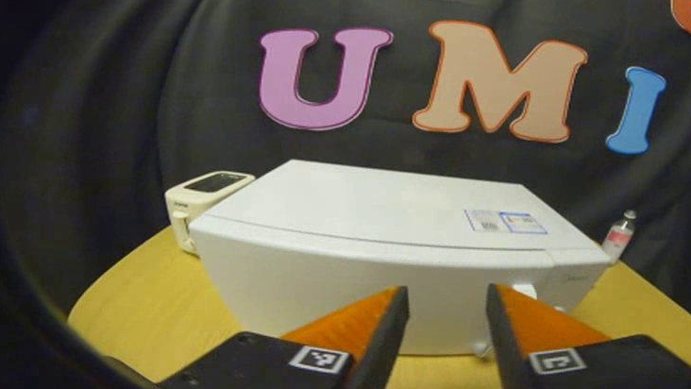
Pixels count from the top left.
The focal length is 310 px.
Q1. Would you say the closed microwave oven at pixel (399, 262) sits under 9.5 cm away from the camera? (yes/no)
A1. No.

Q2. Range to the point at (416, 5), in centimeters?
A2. About 51.2 cm.

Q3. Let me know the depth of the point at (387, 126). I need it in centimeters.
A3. About 61.0 cm.

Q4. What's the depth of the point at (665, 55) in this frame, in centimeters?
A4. About 32.9 cm.

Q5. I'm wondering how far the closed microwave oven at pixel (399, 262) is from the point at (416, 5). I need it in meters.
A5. About 0.590 m.

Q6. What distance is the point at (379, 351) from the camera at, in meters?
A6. About 0.090 m.

